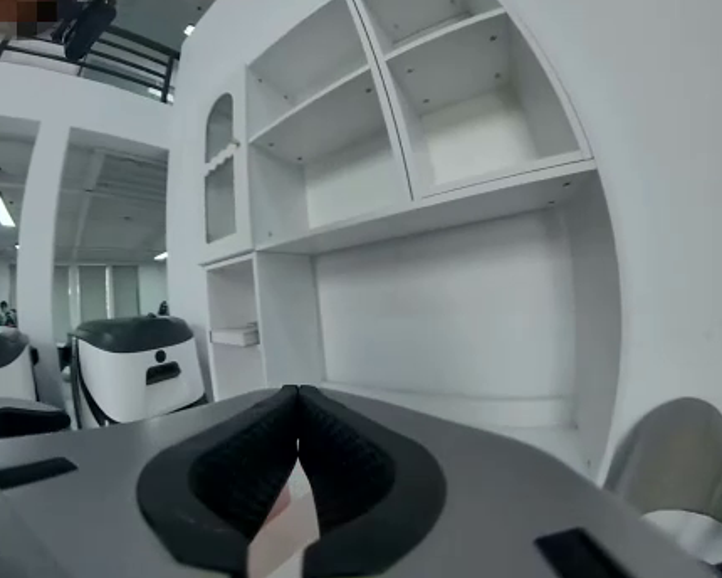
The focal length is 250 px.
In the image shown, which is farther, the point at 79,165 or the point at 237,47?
the point at 79,165

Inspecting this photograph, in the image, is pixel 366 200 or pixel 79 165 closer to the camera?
pixel 366 200

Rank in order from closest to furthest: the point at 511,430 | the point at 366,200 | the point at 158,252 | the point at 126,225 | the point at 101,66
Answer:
the point at 511,430 → the point at 366,200 → the point at 101,66 → the point at 126,225 → the point at 158,252

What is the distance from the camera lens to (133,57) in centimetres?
113.5

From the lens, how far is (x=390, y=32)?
1.825ft

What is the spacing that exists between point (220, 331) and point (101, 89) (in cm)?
211.2

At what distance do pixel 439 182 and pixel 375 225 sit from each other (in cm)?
25.0

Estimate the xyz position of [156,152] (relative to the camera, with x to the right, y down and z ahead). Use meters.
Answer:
(-1.558, -1.073, 1.379)

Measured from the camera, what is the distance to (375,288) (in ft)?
2.397

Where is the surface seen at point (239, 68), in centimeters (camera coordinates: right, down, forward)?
(-36.7, -73.7, 58.6)

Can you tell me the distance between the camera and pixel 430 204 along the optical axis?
0.402 meters

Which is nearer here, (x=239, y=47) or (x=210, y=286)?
(x=210, y=286)

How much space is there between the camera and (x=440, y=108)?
57.9 centimetres

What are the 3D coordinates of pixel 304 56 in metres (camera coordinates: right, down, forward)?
(-0.139, -0.737, 0.597)

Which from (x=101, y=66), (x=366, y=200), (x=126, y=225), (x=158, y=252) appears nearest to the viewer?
(x=366, y=200)

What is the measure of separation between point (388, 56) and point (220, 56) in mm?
1498

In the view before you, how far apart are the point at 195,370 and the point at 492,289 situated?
1.226 m

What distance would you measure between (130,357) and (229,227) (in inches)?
26.71

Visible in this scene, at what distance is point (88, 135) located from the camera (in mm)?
890

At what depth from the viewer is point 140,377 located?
0.729 metres

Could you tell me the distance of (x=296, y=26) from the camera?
0.483m

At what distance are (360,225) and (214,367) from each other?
2.174ft

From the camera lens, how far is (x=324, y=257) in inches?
31.61
